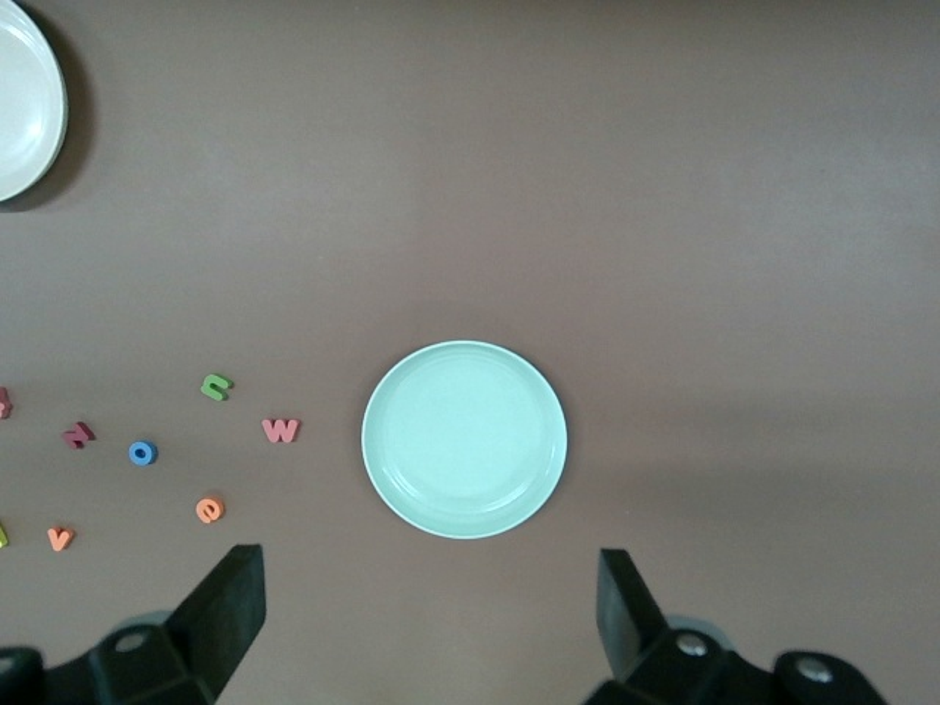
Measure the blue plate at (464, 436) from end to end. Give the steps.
Real size: about 19.7 cm
Edge pixels: (362, 439), (566, 439)
Size in the image = 566 - 362 = 204 px
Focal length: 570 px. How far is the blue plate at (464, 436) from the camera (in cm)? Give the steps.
Depth = focal length * real size / size in the image = 570 * 19.7 / 204 = 55.0 cm
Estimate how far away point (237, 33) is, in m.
0.524
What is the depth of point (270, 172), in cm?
54.1
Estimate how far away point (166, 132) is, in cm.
54.1
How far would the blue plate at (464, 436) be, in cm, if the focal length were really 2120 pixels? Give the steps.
Depth = focal length * real size / size in the image = 2120 * 19.7 / 204 = 204.7 cm
